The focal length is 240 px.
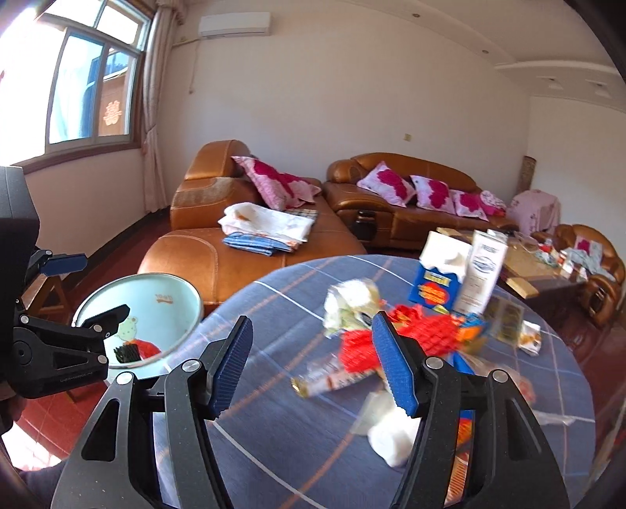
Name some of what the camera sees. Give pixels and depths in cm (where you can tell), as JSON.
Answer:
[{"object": "long sofa", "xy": [411, 204], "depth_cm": 219.4}, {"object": "clear bottle", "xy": [333, 378]}, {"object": "crumpled wrapper", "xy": [352, 303], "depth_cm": 23.0}]

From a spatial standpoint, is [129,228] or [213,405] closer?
[213,405]

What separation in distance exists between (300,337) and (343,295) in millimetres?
77

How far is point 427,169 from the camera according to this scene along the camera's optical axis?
2390 mm

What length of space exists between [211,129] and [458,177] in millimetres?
2928

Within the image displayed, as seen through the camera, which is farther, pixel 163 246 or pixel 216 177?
pixel 216 177

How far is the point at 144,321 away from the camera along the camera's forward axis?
378 millimetres

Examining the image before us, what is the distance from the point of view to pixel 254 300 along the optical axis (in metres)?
0.317

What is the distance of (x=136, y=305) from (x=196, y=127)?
252.3 cm

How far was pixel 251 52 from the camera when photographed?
1888 mm

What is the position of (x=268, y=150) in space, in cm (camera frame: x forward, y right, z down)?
(242.0, -44.8, -114.8)

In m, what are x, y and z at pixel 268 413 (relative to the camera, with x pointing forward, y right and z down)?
(0.177, -0.035, 0.136)

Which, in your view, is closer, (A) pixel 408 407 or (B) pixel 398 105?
(A) pixel 408 407

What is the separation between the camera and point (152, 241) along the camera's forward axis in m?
1.887

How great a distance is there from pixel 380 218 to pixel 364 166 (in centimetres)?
77.0

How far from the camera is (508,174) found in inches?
109.72

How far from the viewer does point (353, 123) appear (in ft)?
7.823

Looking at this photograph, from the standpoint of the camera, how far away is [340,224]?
1416 mm
